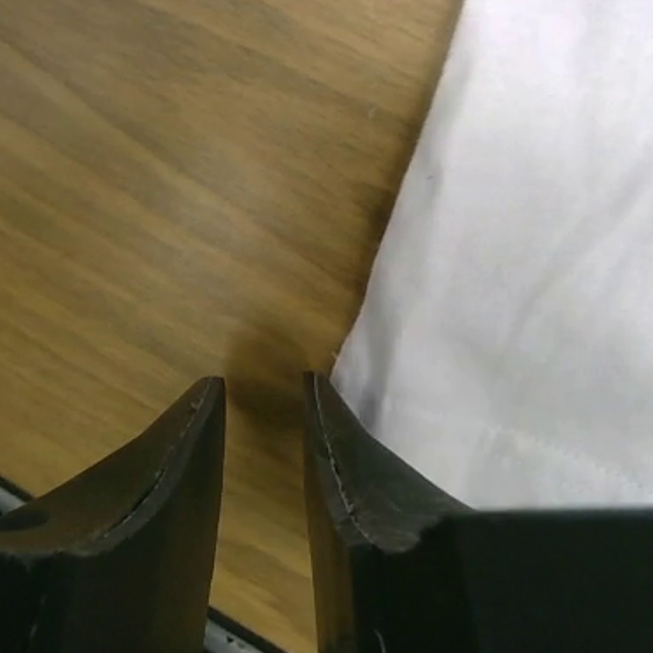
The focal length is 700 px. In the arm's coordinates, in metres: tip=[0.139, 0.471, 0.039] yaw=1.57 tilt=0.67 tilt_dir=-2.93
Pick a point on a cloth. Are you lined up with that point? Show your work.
Cloth: at (601, 323)
Going straight down, the gripper lands at: (272, 374)
Offset right in the image ~ 0.069 m
Offset up in the image ~ 0.015 m
Image right, in the arm's axes = (cos(yaw), sin(yaw)) = (cos(1.57), sin(1.57)) = (0.001, 1.000)
Image up, in the arm's axes = (-sin(yaw), cos(yaw)) = (-1.000, 0.001)
Move = offset right * image right + offset up * image up = 0.069 * (0.001, 1.000) + 0.015 * (-1.000, 0.001) = (-0.015, 0.069) m
Goal = tip + move = (0.139, 0.471) + (-0.015, 0.069) = (0.124, 0.540) m
Length of the move = sqrt((-0.015)**2 + 0.069**2) = 0.071 m
Lined up (within 0.02 m)? 0.071 >= 0.02, so no
